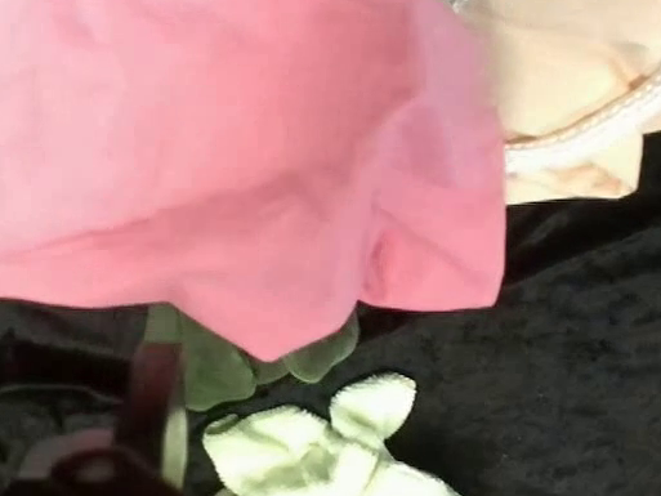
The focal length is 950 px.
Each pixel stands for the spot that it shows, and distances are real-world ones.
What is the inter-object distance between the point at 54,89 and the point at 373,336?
0.692ft

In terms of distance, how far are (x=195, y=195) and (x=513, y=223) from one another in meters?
0.173

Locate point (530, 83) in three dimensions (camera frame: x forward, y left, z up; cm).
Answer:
(40.9, -8.4, 7.0)

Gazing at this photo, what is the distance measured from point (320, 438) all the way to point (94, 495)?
0.403m

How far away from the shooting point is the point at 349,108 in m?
0.358

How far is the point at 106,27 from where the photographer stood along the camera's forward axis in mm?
366

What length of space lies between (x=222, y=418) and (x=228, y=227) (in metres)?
0.176

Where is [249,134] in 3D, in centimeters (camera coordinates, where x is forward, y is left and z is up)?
(37.0, 3.2, 4.5)

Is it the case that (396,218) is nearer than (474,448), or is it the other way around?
(396,218)

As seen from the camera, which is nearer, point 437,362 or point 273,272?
point 273,272

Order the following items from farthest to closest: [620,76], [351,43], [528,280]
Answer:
[528,280], [620,76], [351,43]

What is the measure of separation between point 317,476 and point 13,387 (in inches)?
6.48

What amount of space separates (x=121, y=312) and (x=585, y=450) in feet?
0.862

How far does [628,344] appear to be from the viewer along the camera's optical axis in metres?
0.503

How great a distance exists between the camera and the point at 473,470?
1.743ft

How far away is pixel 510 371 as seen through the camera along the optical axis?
50.7 centimetres

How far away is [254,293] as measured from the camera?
1.220 feet

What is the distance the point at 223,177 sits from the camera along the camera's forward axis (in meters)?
0.372

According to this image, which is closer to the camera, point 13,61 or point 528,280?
point 13,61

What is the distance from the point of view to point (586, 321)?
19.52 inches

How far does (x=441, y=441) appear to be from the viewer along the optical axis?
20.56 inches

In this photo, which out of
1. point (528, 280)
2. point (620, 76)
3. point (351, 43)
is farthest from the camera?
point (528, 280)

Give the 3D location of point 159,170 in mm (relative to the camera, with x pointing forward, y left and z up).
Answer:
(376, 69, 31)
